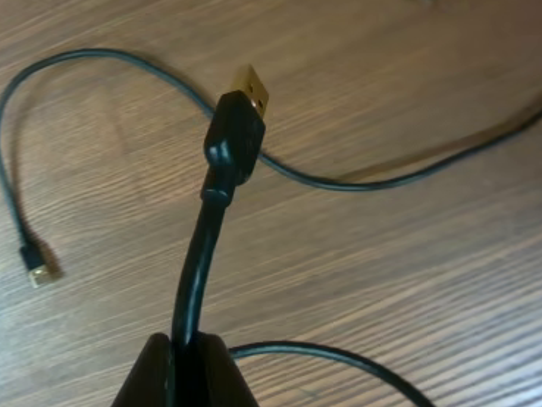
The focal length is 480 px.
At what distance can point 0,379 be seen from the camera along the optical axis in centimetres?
32.4

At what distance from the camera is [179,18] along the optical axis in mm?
342

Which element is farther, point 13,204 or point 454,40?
point 454,40

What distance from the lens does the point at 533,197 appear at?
1.170ft

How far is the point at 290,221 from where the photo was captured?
0.343m

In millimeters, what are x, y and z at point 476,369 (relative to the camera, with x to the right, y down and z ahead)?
(134, 110, 350)

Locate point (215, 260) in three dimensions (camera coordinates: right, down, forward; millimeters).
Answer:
(-41, 40, 338)

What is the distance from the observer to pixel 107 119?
1.101 ft

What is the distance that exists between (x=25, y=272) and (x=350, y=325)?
23.5 cm

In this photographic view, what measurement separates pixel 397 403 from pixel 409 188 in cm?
14.6

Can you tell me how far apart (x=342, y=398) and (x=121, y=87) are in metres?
0.270

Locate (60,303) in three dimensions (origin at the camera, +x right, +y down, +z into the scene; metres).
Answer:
(-0.152, 0.073, 0.329)

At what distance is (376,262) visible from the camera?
1.139 feet

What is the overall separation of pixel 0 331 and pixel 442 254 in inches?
12.56

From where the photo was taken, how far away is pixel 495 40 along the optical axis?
14.11 inches

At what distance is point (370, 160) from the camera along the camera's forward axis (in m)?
0.349

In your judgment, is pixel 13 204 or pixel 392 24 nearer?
pixel 13 204

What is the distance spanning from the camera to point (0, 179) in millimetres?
327

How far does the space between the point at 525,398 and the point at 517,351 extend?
31 mm

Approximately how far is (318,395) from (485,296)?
0.132 metres

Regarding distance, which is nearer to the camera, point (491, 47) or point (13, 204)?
point (13, 204)
